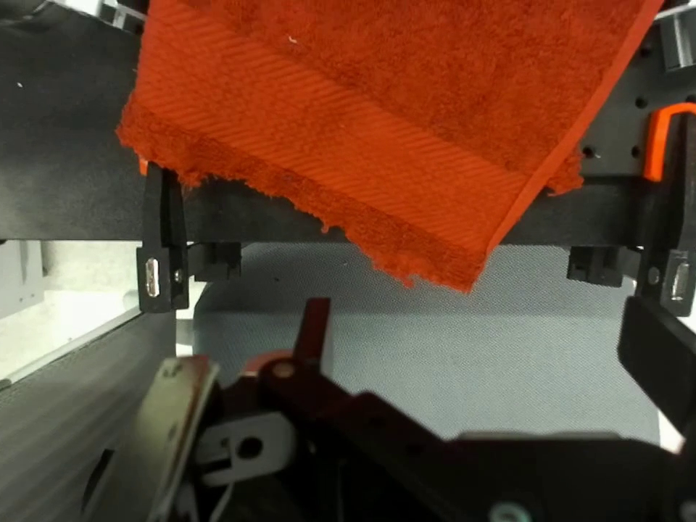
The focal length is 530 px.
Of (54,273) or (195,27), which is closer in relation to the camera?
(195,27)

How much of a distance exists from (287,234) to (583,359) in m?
0.376

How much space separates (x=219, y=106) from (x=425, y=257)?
0.444 feet

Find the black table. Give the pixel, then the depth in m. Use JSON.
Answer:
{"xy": [38, 144], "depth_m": 0.319}

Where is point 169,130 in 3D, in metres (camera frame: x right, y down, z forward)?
(-0.086, -0.064, 0.265)

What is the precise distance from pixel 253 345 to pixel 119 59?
34.2 cm

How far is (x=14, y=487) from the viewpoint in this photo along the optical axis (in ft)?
1.061

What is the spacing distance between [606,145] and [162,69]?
225 mm

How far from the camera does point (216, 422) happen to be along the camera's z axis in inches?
4.20

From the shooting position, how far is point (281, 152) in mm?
280

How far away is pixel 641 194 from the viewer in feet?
0.940

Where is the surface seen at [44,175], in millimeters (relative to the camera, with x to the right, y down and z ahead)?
(-175, -50, 322)

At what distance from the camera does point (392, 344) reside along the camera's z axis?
0.557m

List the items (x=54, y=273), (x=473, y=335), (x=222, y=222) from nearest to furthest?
(x=222, y=222) < (x=473, y=335) < (x=54, y=273)

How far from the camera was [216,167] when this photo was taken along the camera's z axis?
0.282 meters

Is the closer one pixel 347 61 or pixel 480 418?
pixel 347 61

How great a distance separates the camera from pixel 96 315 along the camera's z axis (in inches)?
43.79

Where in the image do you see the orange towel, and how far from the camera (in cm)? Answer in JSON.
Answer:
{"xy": [370, 94], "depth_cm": 26.7}

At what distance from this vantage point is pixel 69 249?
1.088 meters
